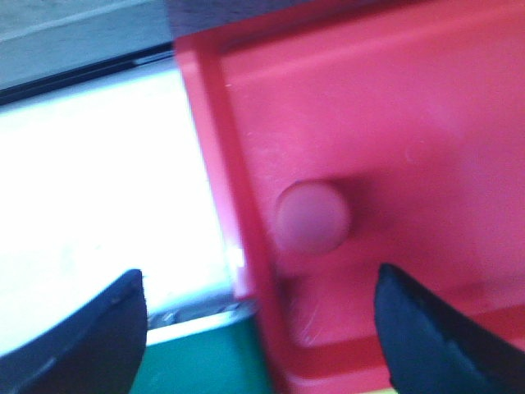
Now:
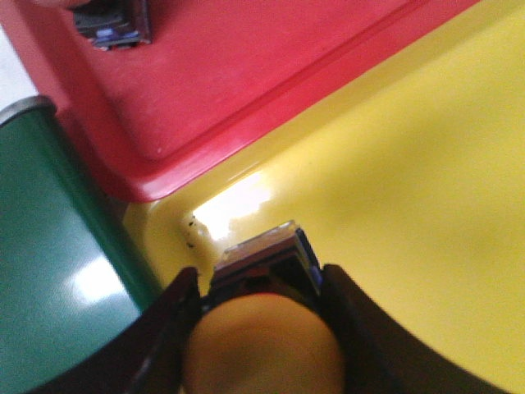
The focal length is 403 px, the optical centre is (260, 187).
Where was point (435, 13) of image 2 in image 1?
out of view
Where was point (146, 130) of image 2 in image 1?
[302, 322]
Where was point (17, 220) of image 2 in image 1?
out of view
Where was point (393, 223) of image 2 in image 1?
out of view
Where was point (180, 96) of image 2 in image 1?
[342, 301]
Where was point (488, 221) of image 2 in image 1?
out of view
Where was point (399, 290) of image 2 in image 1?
out of view
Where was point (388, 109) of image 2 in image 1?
out of view
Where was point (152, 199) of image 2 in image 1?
out of view
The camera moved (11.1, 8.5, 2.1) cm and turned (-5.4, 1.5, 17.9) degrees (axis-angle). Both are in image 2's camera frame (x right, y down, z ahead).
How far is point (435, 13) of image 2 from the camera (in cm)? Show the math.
In image 1: out of view, so can't triangulate
Depth by eye ≈ 20.5 cm
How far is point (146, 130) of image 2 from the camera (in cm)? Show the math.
In image 1: (302, 322)
Lens distortion: small
Corrected for the turn = (302, 322) rotated by (5.4, -1.5, -17.9) degrees = (323, 264)
Parallax in x = 323 - 146 = 177 px
Pixels from centre = 323 - 260 = 63 px
Depth = (focal length * move right - pixels from centre * move ahead) / parallax = (403 * 11.1 - 63 * 2.1) / 177 = (4473.3 - 132.3) / 177 = 4341 / 177 = 24.5 cm
